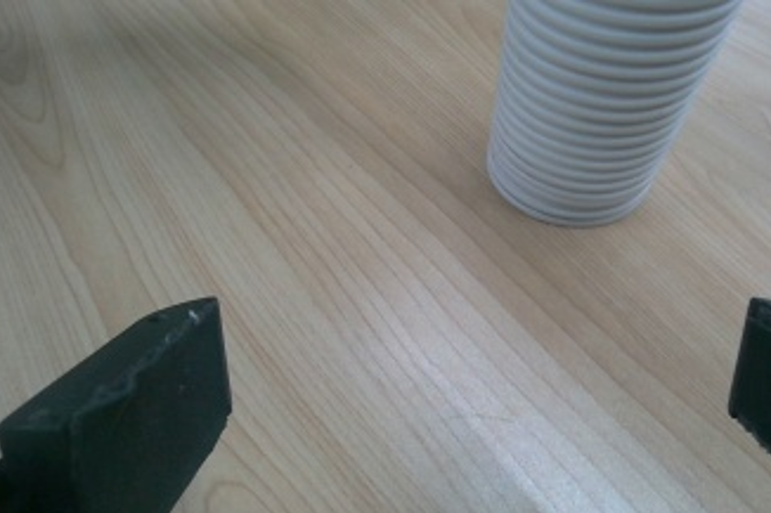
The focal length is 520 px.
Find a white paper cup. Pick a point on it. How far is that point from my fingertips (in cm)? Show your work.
Where the fingertips would meet: pixel (472, 313), depth ~ 11.2 cm
White paper cup: pixel (604, 62), depth ~ 15.3 cm
Forward = object depth - fingertip depth = 15.3 - 11.2 = 4.1 cm
Right of the fingertips ~ 4.3 cm
Down from the fingertips ~ -7.3 cm
Total distance = sqrt(forward**2 + right**2 + down**2) = sqrt(4.1**2 + 4.3**2 + (-7.3)**2) = 9.4 cm
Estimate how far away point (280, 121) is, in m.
0.248
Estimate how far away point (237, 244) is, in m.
0.205
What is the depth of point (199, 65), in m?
0.276
